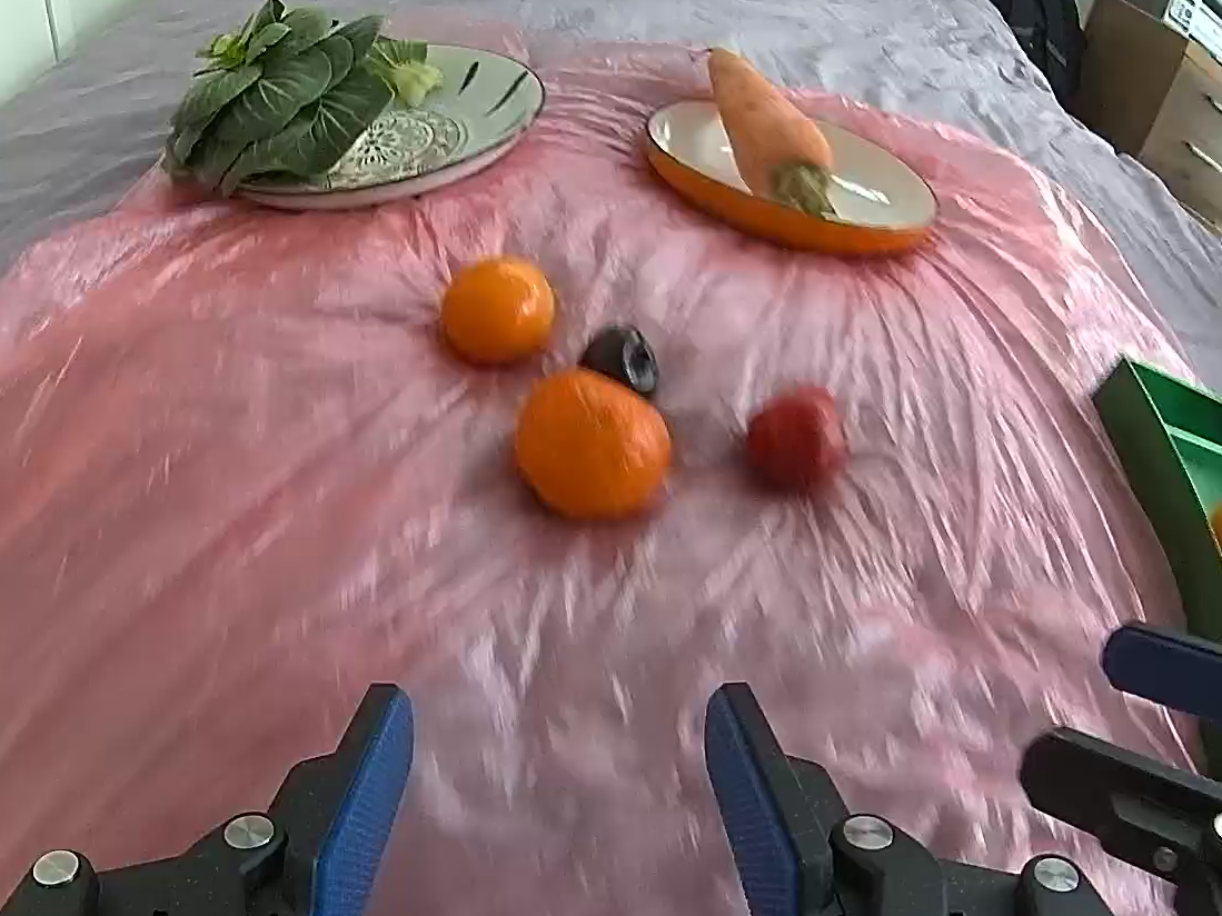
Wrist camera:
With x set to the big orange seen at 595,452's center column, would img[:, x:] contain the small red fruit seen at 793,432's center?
yes

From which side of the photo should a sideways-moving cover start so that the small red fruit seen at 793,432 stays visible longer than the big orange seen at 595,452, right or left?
left

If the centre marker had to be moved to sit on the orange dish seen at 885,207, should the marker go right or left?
right

